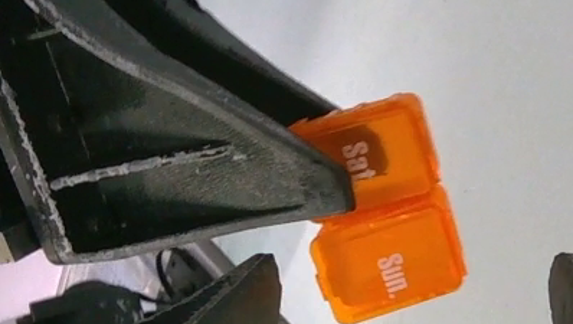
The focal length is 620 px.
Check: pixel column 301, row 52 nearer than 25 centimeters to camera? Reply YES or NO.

NO

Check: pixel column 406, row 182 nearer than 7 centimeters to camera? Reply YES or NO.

NO

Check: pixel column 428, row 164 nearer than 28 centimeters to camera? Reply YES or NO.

YES

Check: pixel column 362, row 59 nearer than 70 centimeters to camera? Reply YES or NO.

YES

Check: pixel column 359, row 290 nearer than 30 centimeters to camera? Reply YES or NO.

YES

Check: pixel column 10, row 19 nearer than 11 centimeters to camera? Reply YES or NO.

NO

